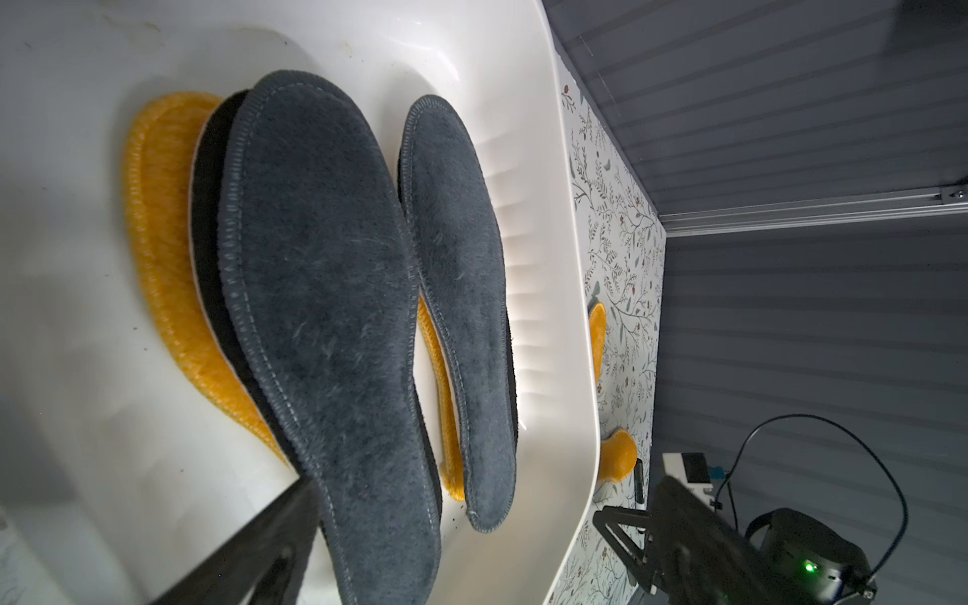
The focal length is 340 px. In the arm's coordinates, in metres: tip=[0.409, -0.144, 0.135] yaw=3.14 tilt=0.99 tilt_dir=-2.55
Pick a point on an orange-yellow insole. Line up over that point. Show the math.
Orange-yellow insole: at (166, 129)
Spot straight below the gripper: (337, 432)
Error right in the image ≈ -0.051 m
Error up in the image ≈ 0.109 m
Image right, in the arm's axes = (cos(yaw), sin(yaw)) = (cos(3.14), sin(3.14)) = (-1.000, 0.002)
Image up, in the arm's axes = (-sin(yaw), cos(yaw)) = (-0.002, -1.000)
Move = error right × image right + error up × image up = -0.051 × (-1.000, 0.002) + 0.109 × (-0.002, -1.000) = (0.051, -0.109) m
Goal = tip + move = (0.409, -0.144) + (0.051, -0.109) = (0.460, -0.253) m
Distance to move = √(0.051² + (-0.109)²) = 0.120 m
Lined up before the move (within 0.02 m)? 0.120 ≥ 0.02, so no
